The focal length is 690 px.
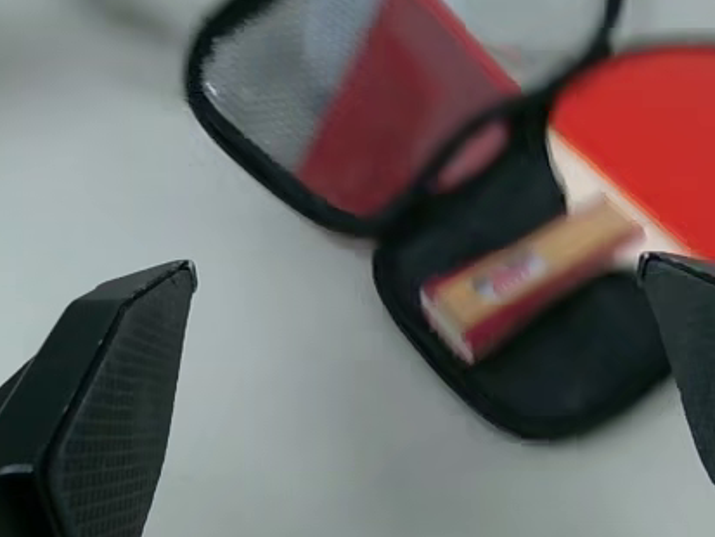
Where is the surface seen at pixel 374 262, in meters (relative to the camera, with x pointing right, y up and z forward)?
(0.006, 0.003, 0.252)

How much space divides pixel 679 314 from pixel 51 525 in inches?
3.22

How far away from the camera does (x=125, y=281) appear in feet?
0.295

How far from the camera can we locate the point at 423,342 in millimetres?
234

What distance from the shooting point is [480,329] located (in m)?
0.223

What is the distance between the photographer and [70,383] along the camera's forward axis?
0.066 meters

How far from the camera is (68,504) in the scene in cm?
6.3

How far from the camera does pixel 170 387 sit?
0.095 meters

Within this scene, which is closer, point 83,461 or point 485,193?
point 83,461

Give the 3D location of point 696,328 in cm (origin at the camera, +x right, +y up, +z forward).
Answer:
(4.5, -0.8, 9.2)

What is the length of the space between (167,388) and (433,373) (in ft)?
0.506

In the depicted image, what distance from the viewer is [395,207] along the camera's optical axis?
26.2 centimetres

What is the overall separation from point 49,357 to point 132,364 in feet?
0.034

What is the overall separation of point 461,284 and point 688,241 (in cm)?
8.8

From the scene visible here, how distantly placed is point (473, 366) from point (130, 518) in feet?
0.533

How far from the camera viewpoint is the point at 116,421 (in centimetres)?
7.4

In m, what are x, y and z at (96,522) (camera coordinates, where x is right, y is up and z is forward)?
(-0.026, -0.025, 0.069)

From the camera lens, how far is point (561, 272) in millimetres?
231

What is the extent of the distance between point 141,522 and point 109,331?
2.5cm
